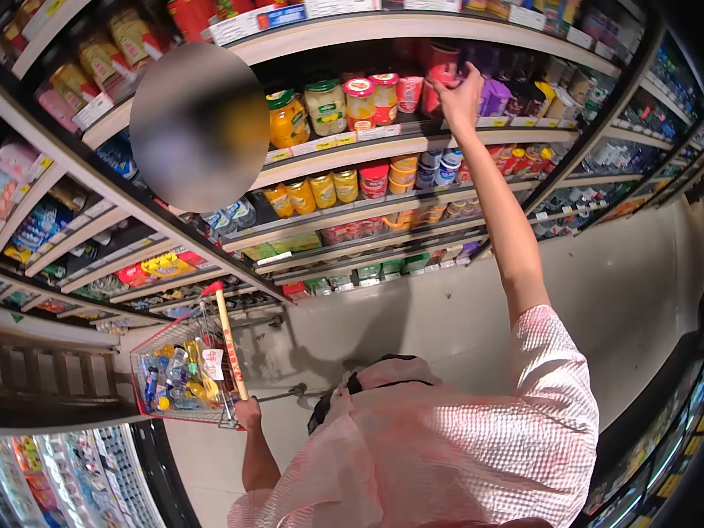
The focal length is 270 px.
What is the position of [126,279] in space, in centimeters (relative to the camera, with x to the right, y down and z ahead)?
(-104.2, 7.3, 93.3)

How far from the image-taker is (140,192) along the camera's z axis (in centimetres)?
44.9

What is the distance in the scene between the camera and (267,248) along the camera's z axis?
1.033 meters

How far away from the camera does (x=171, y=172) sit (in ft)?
1.656

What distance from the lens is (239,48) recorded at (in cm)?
24.6

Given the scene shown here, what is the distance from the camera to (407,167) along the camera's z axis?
27.48 inches

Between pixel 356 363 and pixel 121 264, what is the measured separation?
1.451m

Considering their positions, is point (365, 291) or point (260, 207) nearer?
point (260, 207)

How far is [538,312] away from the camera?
299 millimetres

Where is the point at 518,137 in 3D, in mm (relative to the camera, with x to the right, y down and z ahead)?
(477, -354, 598)

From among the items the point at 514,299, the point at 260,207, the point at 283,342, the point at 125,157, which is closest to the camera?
the point at 514,299

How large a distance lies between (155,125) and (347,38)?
487 millimetres

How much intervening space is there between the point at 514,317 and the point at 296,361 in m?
1.531

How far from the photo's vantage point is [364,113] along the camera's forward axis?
18.93 inches

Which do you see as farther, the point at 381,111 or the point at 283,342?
the point at 283,342

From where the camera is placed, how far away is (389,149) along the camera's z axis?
1.779 feet

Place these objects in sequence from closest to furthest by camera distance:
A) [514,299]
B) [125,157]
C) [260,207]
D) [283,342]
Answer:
[514,299]
[125,157]
[260,207]
[283,342]

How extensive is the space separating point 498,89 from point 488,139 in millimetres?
142

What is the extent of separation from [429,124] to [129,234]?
100.3cm

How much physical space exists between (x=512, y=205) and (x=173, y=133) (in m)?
0.700

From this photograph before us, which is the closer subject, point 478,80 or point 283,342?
point 478,80

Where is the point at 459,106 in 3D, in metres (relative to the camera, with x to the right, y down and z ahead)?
(0.192, -0.272, 0.387)

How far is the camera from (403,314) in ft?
5.736
